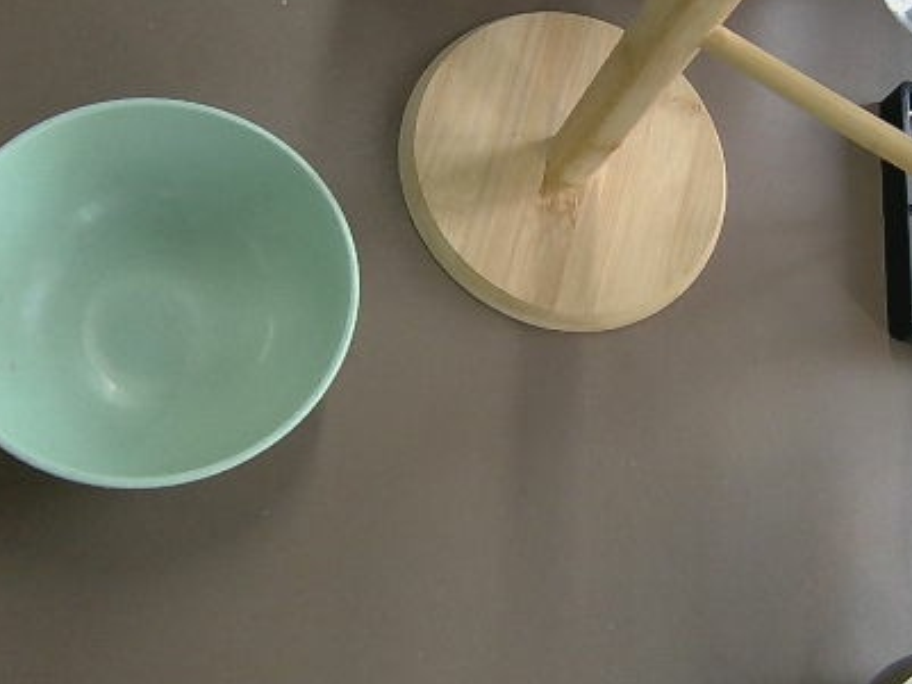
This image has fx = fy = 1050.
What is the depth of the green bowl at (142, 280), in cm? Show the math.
Physical size: about 13.1 cm
Edges: (141, 101), (141, 485)
Apparent size = 485 - 101 = 384 px
Distance = focal length * physical size / apparent size = 1050 * 13.1 / 384 = 35.8 cm
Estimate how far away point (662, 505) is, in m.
0.433
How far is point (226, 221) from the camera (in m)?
0.391
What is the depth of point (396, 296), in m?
0.428
